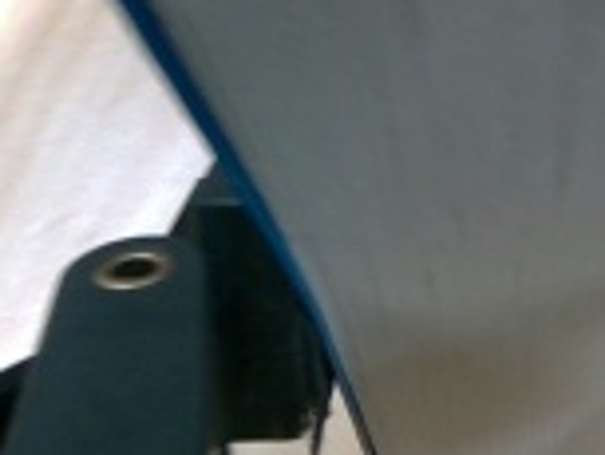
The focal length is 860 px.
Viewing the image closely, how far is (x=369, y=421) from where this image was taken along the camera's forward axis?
0.096 meters

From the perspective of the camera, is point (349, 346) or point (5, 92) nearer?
point (349, 346)

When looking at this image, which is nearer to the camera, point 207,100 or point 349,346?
point 207,100

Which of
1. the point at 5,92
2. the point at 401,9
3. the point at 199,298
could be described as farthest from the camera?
the point at 5,92

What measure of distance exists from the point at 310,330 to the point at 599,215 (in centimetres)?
3.2

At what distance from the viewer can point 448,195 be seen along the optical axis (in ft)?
0.201

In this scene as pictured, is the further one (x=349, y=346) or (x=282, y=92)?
(x=349, y=346)

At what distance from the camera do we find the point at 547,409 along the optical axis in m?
0.092

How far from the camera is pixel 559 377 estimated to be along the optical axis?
0.281 feet

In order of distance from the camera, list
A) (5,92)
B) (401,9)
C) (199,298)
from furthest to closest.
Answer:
(5,92) → (199,298) → (401,9)

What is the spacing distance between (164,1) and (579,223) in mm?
34

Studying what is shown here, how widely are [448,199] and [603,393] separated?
39 mm

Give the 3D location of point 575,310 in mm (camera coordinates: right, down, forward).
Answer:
(24, 7, 74)

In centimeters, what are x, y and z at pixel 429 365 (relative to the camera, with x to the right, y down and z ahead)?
(1.3, 1.3, 8.4)

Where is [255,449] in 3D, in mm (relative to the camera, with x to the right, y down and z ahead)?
(-7, 37, 150)

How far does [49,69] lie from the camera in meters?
0.200

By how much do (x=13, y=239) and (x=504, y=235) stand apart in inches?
5.23

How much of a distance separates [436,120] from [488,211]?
0.011m

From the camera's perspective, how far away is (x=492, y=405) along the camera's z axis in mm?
92

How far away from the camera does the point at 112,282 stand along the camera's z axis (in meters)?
0.077

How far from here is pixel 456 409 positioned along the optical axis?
3.63 inches

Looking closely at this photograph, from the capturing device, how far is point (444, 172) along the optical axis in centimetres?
5.9
